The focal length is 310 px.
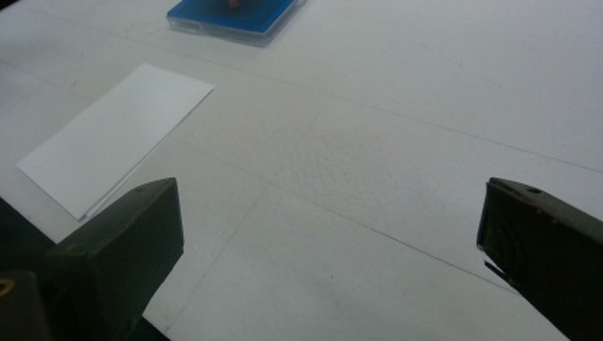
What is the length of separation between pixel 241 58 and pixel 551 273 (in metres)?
0.291

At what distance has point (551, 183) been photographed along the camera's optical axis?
0.186m

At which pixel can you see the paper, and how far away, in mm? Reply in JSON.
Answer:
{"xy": [117, 139], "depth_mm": 266}

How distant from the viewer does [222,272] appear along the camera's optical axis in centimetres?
18.6

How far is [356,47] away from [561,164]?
0.182 metres

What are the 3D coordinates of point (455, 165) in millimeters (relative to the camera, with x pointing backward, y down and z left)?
(-202, -3, -102)

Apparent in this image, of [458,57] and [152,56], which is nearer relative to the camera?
[458,57]

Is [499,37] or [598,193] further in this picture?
[499,37]

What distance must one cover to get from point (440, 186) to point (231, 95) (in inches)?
7.30

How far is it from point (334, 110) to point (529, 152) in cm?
13.5

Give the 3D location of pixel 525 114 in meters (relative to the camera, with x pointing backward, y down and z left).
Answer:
(-0.217, -0.039, -0.159)

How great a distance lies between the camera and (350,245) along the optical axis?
18.3 centimetres

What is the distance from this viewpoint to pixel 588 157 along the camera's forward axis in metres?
0.193

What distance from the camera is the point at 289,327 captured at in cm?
16.3

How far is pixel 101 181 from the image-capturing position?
0.242 m

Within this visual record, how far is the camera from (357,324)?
0.159 meters

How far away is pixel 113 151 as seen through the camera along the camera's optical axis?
0.259m

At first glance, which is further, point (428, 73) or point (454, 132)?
point (428, 73)
